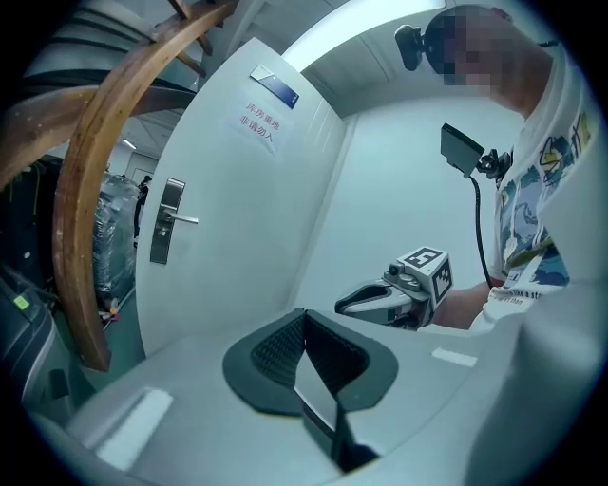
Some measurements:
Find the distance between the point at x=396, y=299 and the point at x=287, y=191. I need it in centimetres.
70.4
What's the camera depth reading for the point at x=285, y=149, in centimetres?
66.4
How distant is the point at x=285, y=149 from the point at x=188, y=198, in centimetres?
51.3
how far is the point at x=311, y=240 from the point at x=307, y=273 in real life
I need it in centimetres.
22.0
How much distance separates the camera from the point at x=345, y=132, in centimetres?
89.9
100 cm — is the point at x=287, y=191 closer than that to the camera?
yes
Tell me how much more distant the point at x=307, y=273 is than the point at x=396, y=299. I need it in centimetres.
74.4
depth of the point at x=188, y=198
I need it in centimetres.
45.2
